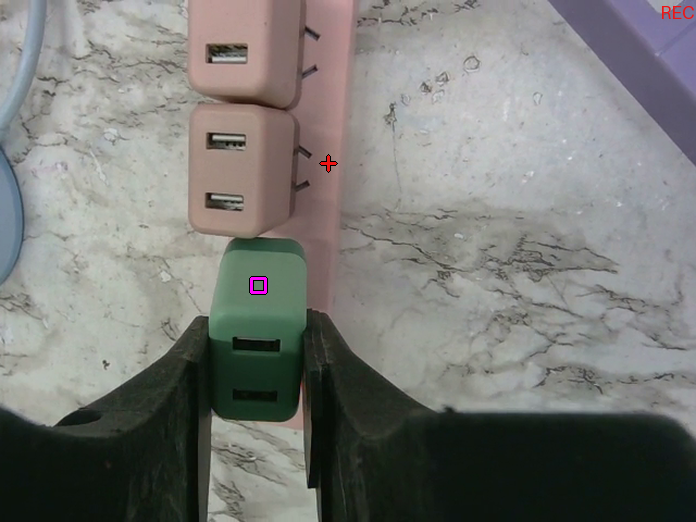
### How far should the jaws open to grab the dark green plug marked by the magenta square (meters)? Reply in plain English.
I'd put it at 0.025m.

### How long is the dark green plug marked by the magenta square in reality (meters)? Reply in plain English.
It measures roughly 0.056m.

